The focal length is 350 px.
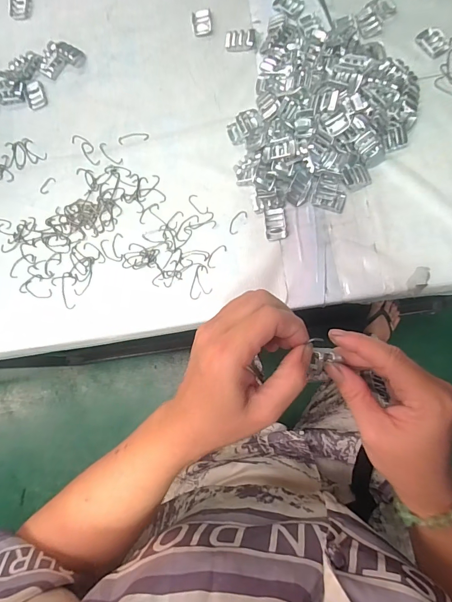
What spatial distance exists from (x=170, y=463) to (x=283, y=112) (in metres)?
0.395

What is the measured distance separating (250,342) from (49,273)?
0.345 metres

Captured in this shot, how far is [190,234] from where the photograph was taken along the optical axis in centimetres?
44.1

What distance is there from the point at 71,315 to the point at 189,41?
15.66 inches

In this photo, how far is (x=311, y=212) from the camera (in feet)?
1.392

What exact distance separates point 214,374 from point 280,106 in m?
0.350

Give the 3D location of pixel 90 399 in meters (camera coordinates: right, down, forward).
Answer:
(-0.473, 0.344, 1.232)

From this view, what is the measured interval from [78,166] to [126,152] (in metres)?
0.067

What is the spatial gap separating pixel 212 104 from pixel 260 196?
150 millimetres

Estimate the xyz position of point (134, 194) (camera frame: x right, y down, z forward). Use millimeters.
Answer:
(-118, -137, 457)

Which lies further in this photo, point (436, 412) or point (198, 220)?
point (198, 220)

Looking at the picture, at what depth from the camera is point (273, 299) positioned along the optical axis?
0.780 ft

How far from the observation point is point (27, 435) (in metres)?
1.256

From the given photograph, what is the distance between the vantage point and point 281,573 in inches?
8.13

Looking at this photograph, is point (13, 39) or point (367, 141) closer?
point (367, 141)

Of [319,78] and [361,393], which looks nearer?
[361,393]

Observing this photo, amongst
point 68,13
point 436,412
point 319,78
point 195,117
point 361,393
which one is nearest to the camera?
point 436,412

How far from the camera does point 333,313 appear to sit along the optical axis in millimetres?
1030

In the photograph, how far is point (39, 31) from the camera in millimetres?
514

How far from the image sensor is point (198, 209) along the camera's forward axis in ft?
1.460

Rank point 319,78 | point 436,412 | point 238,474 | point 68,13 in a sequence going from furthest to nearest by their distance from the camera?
point 68,13, point 319,78, point 238,474, point 436,412

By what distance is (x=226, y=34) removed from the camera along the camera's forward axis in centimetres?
47.3

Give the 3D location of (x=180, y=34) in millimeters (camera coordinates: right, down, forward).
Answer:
(-62, -362, 485)
